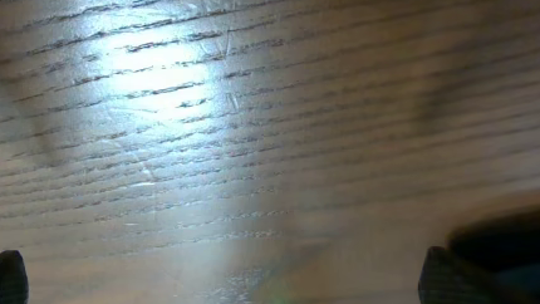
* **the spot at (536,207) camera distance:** 15.3 centimetres
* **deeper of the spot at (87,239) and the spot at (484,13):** the spot at (87,239)
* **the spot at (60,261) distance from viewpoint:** 13.3 centimetres
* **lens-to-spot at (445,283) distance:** 9.2 centimetres
